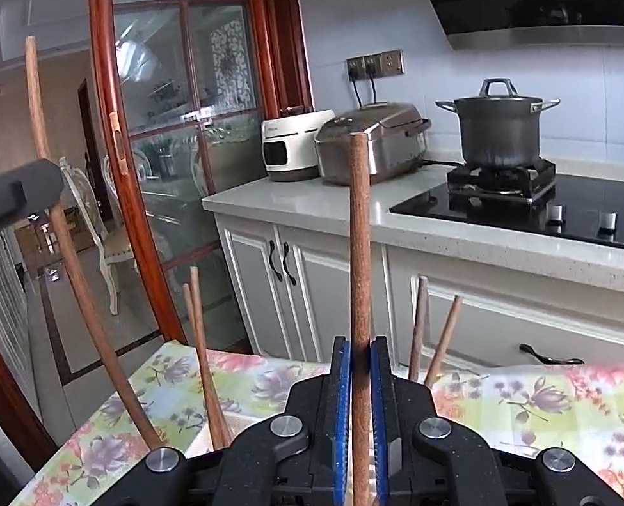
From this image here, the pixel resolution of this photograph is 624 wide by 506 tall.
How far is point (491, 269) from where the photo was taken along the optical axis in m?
0.638

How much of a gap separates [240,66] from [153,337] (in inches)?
61.64

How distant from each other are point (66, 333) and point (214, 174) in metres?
1.842

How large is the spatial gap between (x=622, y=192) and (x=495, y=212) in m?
0.356

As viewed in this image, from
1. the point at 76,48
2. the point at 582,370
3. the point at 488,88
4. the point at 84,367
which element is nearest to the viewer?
the point at 582,370

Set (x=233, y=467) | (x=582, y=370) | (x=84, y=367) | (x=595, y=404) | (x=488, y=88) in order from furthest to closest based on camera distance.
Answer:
(x=84, y=367)
(x=488, y=88)
(x=582, y=370)
(x=595, y=404)
(x=233, y=467)

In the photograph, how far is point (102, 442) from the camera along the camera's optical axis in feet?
1.455

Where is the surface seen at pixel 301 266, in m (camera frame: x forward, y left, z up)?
(1.084, 0.028, -0.037)

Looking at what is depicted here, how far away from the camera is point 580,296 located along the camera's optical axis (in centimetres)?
51.9

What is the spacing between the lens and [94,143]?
4772mm

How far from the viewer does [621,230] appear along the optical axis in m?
0.532

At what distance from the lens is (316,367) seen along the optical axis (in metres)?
0.543

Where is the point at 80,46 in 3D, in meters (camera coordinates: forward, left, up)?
(3.794, 2.947, 2.516)

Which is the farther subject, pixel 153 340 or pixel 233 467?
pixel 153 340

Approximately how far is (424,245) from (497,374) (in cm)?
31.3

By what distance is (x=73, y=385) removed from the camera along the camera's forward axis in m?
1.803

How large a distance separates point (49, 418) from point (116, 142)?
141.1cm

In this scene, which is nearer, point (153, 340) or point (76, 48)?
point (153, 340)

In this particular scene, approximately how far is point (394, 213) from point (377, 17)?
865 mm

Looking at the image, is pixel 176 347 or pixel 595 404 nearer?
pixel 595 404

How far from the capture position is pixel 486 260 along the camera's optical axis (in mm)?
615

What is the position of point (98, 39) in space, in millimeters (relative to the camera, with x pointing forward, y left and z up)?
(1074, 761, 723)

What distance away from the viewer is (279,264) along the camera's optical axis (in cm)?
116.2
